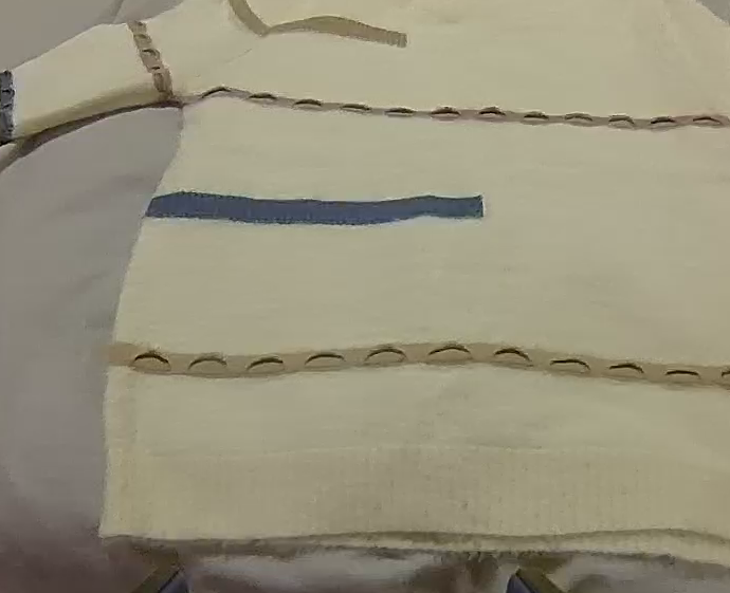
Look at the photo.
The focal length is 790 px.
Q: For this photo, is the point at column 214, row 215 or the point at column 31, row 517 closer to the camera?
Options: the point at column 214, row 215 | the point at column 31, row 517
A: the point at column 31, row 517
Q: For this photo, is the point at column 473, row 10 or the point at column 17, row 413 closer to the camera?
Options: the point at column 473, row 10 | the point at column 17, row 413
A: the point at column 17, row 413
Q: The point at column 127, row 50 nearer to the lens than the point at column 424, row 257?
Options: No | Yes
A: No
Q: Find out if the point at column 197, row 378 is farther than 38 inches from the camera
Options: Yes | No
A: No
